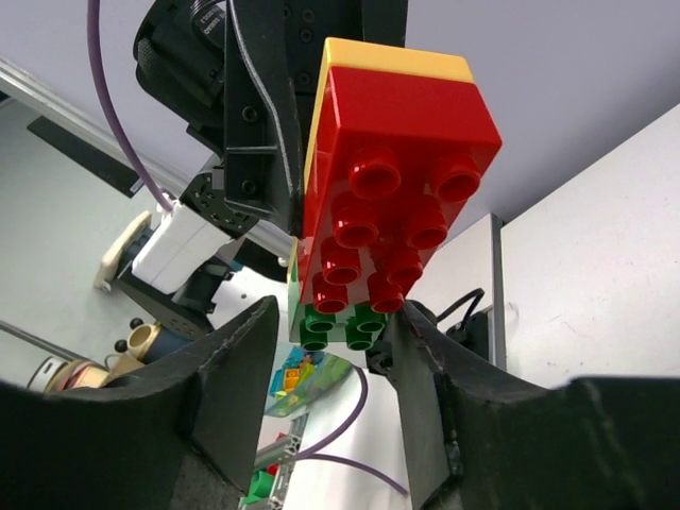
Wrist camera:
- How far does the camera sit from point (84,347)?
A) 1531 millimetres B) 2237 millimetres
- B) 2237 millimetres
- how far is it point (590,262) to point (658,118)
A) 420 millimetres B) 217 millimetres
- B) 217 millimetres
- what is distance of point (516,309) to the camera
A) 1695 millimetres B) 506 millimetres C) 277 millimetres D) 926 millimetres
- B) 506 millimetres
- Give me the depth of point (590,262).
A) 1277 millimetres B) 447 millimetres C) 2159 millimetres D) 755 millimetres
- B) 447 millimetres
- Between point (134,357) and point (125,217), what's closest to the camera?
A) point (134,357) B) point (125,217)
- A) point (134,357)
